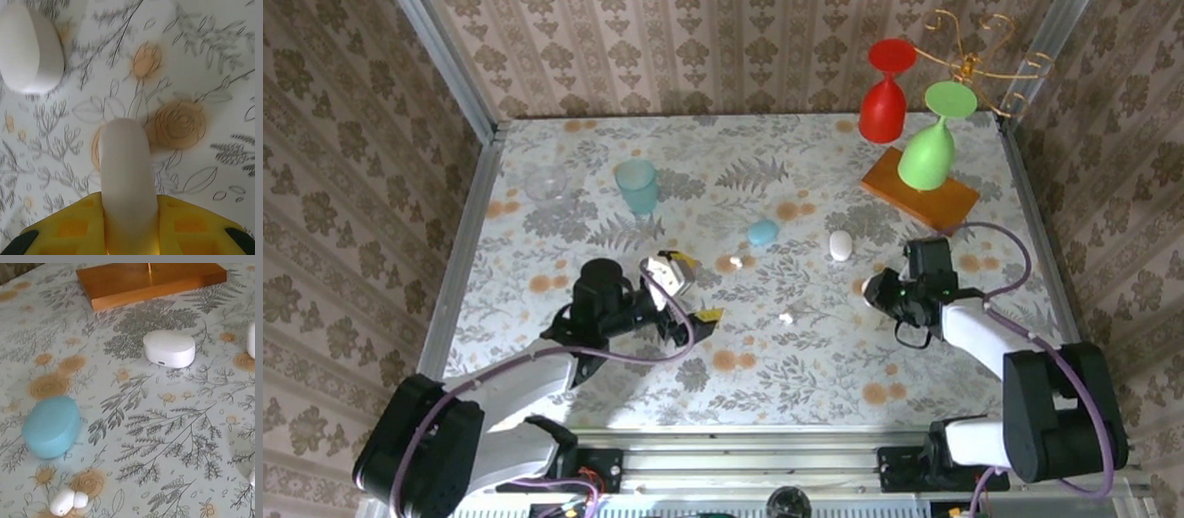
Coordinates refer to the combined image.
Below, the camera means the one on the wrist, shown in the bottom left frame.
1. Let's figure out how wide the blue pebble-like case at (53, 426) is. Report lengths in centimeters. No need to be exact. Just the number.
6
2. Depth reading at the blue pebble-like case at (53, 426) (centimeters)? No need to be exact. Just the number.
29
